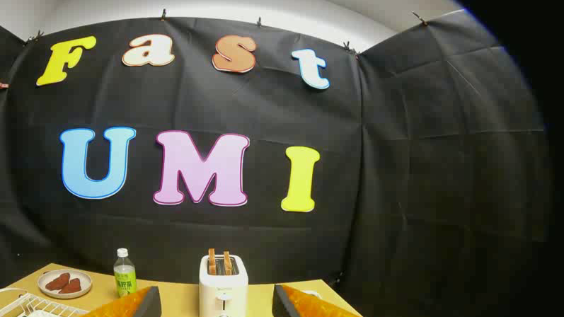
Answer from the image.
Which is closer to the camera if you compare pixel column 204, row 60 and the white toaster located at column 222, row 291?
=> white toaster located at column 222, row 291
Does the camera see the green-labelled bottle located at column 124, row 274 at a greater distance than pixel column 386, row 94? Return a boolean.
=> false
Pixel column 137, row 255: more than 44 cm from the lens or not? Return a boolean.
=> true
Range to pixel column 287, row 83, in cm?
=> 105.7
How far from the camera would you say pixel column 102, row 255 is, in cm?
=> 57.7
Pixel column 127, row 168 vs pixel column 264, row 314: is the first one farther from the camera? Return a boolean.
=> true
